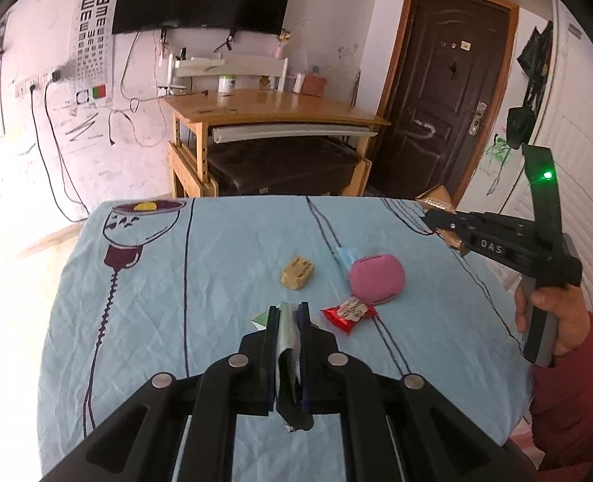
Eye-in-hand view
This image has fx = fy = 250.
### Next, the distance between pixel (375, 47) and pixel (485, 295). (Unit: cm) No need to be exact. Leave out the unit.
207

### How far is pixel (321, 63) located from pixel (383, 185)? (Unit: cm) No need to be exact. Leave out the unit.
113

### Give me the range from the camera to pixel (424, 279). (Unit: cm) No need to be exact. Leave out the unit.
27

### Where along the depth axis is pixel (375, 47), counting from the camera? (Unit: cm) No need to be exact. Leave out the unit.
147

